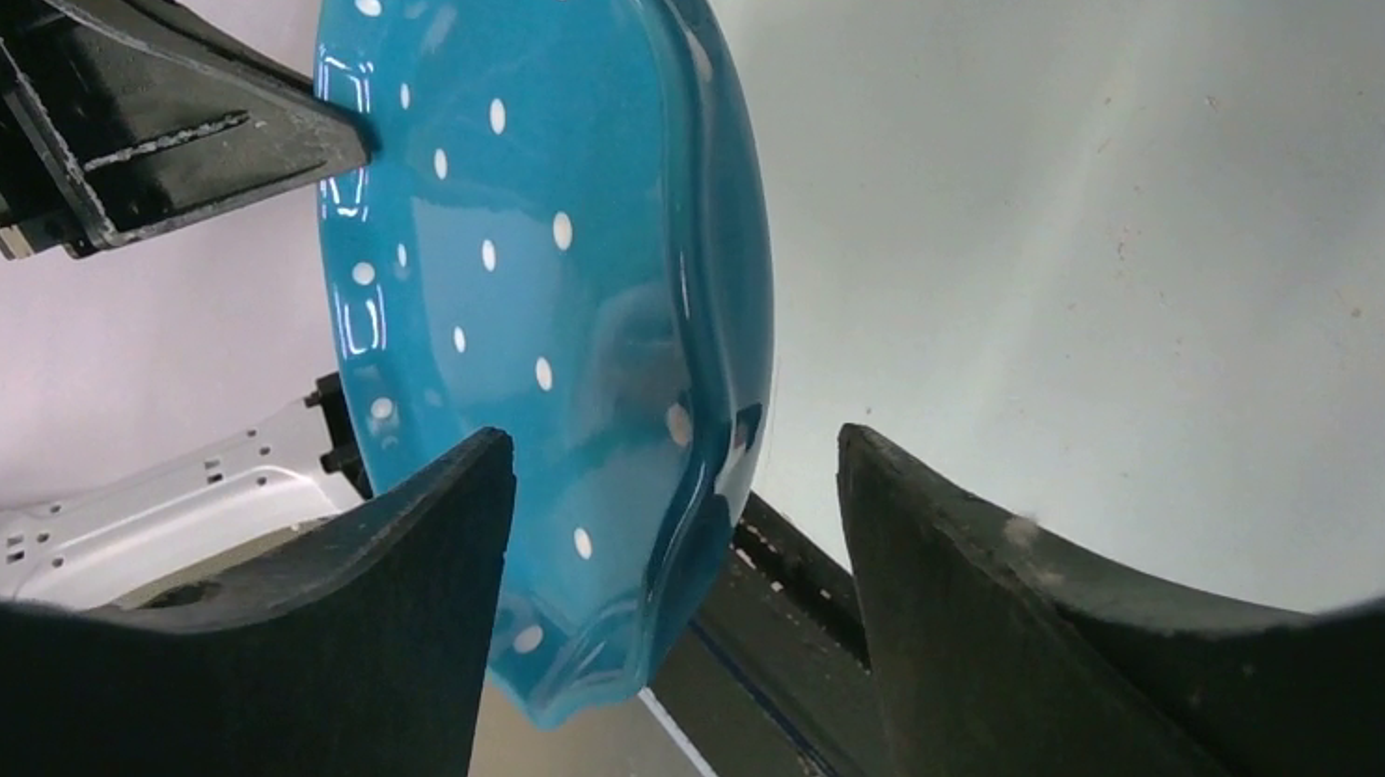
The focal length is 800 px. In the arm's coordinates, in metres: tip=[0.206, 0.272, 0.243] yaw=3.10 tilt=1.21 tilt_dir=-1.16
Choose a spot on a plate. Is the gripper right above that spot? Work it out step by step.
Plate: at (534, 252)
Going straight down, the gripper lands at: (674, 439)
Error right in the picture ≈ -0.033 m
Error up in the picture ≈ 0.040 m
Picture right, in the arm's axes = (cos(yaw), sin(yaw)) = (cos(3.10), sin(3.10)) = (-0.999, 0.042)
Picture up, in the arm's axes = (-sin(yaw), cos(yaw)) = (-0.042, -0.999)
Move = error right · picture right + error up · picture up = -0.033 · (-0.999, 0.042) + 0.040 · (-0.042, -0.999) = (0.031, -0.041) m
Goal = tip + move = (0.206, 0.272) + (0.031, -0.041) = (0.237, 0.231) m
Length of the move = √(0.031² + (-0.041)²) = 0.051 m
Lined up (within 0.02 m)? 0.051 ≥ 0.02, so no
